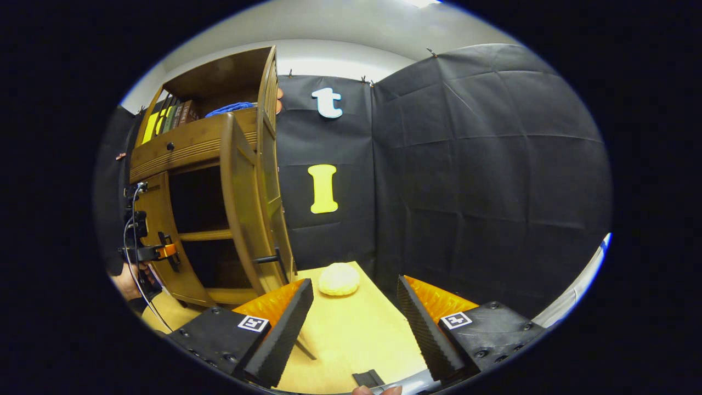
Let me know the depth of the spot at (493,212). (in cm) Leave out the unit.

53.5

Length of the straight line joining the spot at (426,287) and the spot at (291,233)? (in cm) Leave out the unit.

105.1

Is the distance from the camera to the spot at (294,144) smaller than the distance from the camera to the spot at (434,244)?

no

